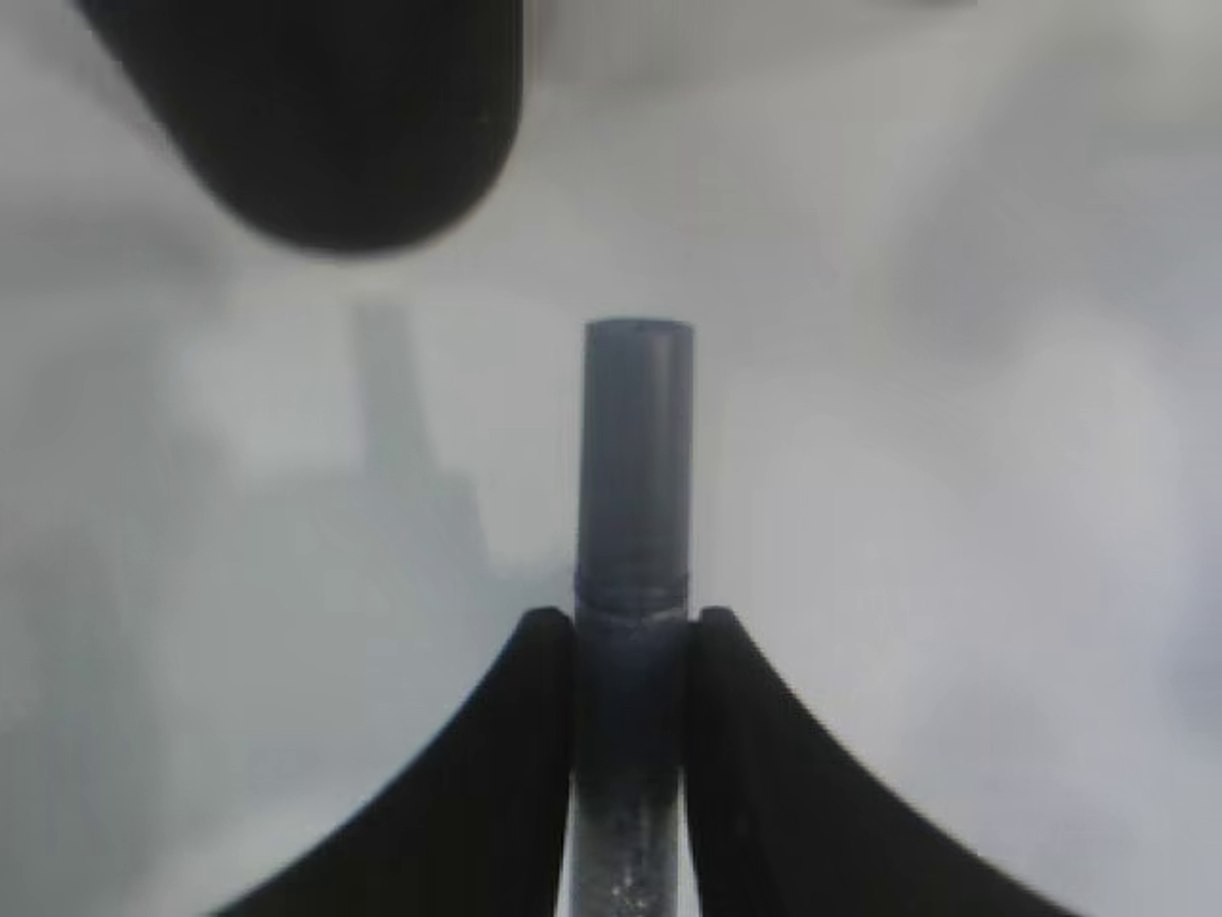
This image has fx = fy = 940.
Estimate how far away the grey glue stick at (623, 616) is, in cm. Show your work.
Real size: about 1.3 cm
Edges: (573, 616), (686, 618)
Size in the image = sqrt((686 - 573)^2 + (618 - 616)^2) = 113 px
Depth = focal length * real size / size in the image = 940 * 1.3 / 113 = 10.8 cm
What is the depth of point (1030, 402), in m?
0.221
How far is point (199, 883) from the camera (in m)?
0.188
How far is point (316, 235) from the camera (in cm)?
19.7
